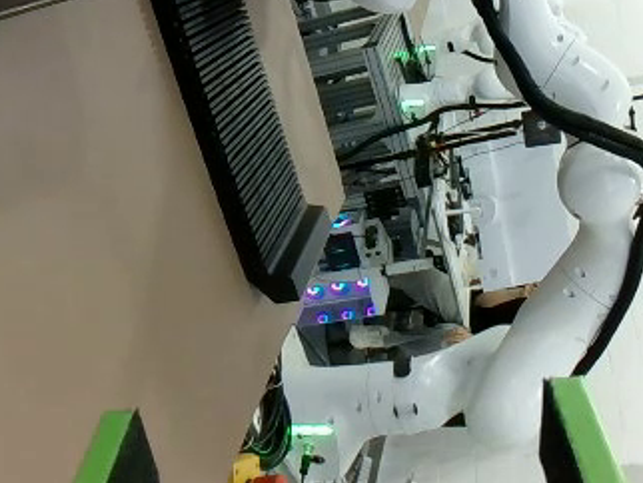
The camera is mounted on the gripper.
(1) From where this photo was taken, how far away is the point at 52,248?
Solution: 45.1 cm
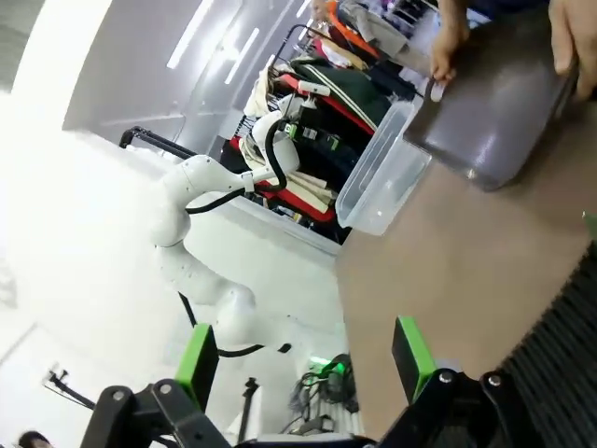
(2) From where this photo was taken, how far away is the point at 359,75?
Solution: 172.5 cm
